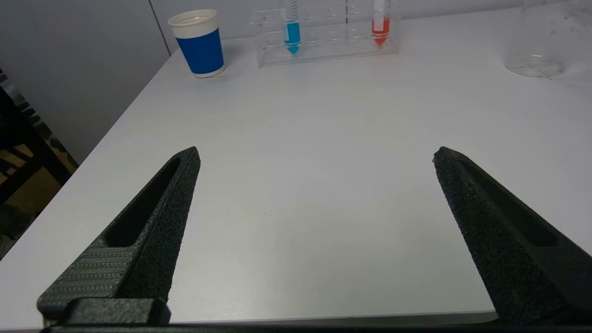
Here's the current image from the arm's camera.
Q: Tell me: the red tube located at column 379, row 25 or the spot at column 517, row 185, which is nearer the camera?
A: The spot at column 517, row 185 is the nearer one.
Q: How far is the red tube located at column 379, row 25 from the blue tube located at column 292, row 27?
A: Best guess: 14.3 cm.
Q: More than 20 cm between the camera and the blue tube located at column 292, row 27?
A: Yes
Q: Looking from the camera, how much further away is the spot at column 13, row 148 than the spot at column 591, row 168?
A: Looks like 52.4 cm.
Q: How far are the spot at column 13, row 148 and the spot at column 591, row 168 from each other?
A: Around 116.0 cm, point to point.
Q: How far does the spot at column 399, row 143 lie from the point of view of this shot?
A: 32.6 cm, roughly.
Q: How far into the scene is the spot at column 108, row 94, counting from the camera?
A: The spot at column 108, row 94 sits about 77.4 cm away.
